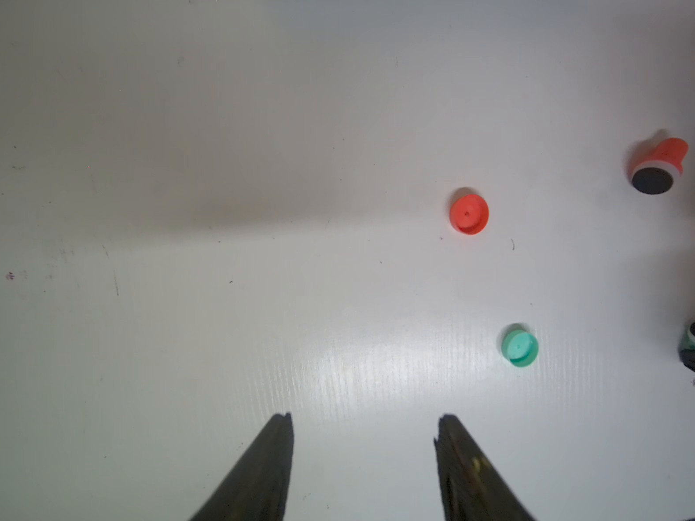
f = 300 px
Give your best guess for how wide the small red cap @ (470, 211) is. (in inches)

1.1 in.

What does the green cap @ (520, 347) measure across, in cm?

3.0 cm.

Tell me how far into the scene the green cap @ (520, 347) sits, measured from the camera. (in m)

0.231 m.

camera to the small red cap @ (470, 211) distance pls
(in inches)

8.3 in.

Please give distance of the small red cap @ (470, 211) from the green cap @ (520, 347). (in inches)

4.3 in.

